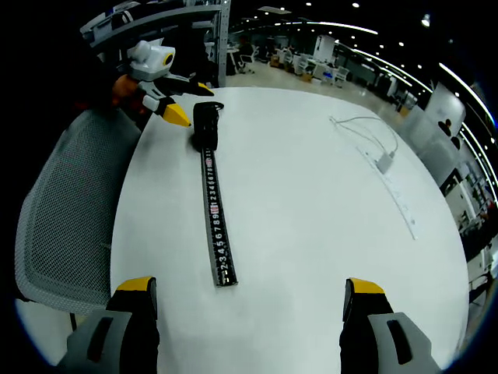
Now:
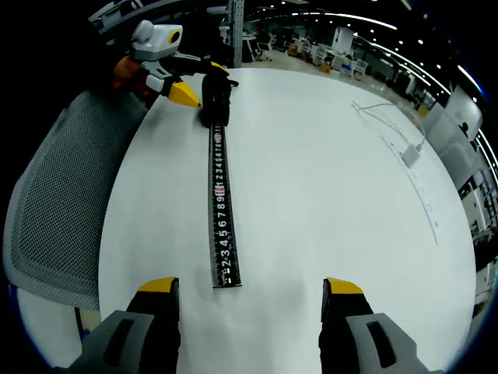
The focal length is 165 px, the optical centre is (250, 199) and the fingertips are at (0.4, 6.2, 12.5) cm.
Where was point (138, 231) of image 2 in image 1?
[145, 246]
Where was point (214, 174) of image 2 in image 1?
[208, 196]
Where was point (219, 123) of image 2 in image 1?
[209, 148]
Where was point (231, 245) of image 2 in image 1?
[227, 252]
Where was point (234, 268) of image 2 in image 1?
[231, 270]
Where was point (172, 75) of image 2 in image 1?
[165, 96]
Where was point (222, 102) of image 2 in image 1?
[211, 129]
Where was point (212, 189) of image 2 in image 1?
[208, 208]
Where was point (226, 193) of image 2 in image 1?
[219, 211]
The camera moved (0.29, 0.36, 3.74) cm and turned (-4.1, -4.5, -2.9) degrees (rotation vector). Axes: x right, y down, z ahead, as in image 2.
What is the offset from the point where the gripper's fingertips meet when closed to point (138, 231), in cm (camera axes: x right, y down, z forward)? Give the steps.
In image 1: (145, 246)
Lens distortion: noticeable, but triangulation still works here
Without the rotation = (145, 246) rotated by (4.1, 4.5, 2.9) degrees = (162, 227)
Parallax in x = 162 - 138 = 24 px
Pixels from centre = 162 - 250 = -88 px
Depth = (focal length * move right - pixels from centre * move ahead) / parallax = (165 * 0.29 - (-88) * 3.74) / 24 = (47.85 - (-329.12)) / 24 = 376.97 / 24 = 15.7 cm
Right of the camera ≈ -13.1 cm
Down from the camera ≈ 3.8 cm
From the fingertips = (right, down, depth) - fingertips = (-13.1, 3.8, 15.7) - (0.4, 6.2, 12.5) = (-13.5, -2.4, 3.2) cm
Would the fingertips close on that exact spot? no
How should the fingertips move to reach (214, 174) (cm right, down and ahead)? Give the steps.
In image 1: (208, 196)
Lens distortion: small
Without the rotation = (208, 196) rotated by (4.1, 4.5, 2.9) degrees = (222, 183)
Parallax in y = 183 - 174 = 9 px, too small to triangulate
Depth ≈ 18.8 cm
Right of the camera = (x - centre x) * depth / focal length = (214 - 250) * 18.8 / 165 = -4.1 cm
Down from the camera = (y - centre y) * depth / focal length = (174 - 199) * 18.8 / 165 = -2.8 cm
From the fingertips = (right, down, depth) - fingertips = (-4.1, -2.8, 18.8) - (0.4, 6.2, 12.5) = (-4.5, -9.0, 6.3) cm
Would the fingertips close on that exact spot? no
